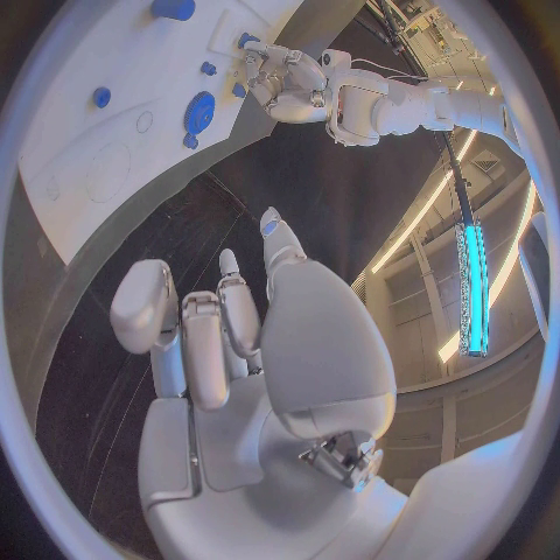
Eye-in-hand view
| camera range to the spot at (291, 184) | 35.3 inches |
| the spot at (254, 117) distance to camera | 14.6 inches |
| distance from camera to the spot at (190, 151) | 9.3 inches |
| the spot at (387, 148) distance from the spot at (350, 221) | 19.7 inches |
